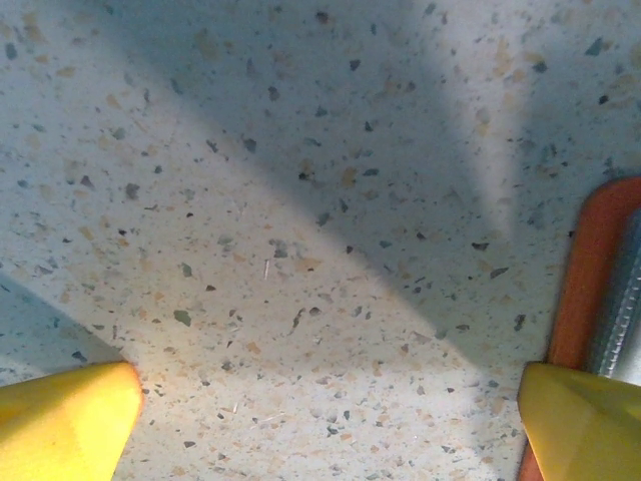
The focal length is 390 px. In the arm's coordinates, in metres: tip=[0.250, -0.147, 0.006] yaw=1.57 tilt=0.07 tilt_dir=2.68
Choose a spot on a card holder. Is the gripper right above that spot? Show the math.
Card holder: pixel (591, 271)
Going straight down, the gripper lands at: (325, 383)
Offset right in the image ~ 0.054 m
Offset up in the image ~ 0.031 m
Image right, in the arm's axes = (cos(yaw), sin(yaw)) = (cos(1.57), sin(1.57)) = (0.001, 1.000)
Image up, in the arm's axes = (-sin(yaw), cos(yaw)) = (-1.000, 0.001)
Move = offset right * image right + offset up * image up = 0.054 * (0.001, 1.000) + 0.031 * (-1.000, 0.001) = (-0.031, 0.054) m
New position = tip + move = (0.250, -0.147) + (-0.031, 0.054) = (0.219, -0.093) m
Distance to move = sqrt((-0.031)**2 + 0.054**2) = 0.062 m
Lined up (within 0.02 m)? 0.062 >= 0.02, so no
